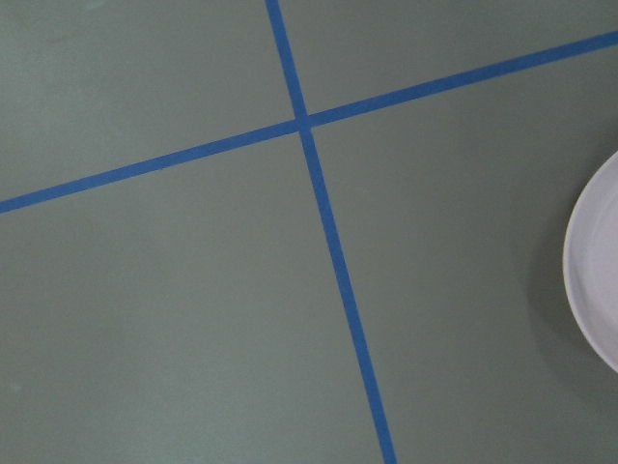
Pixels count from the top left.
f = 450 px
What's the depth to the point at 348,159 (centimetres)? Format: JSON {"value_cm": 34.4}
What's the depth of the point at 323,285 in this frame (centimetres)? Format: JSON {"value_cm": 35.2}
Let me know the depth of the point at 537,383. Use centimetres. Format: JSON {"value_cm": 33.6}
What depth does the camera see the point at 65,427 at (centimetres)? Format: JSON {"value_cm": 38.9}
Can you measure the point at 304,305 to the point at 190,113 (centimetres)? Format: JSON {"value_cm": 17.8}
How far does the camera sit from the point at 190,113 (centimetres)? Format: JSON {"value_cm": 35.8}
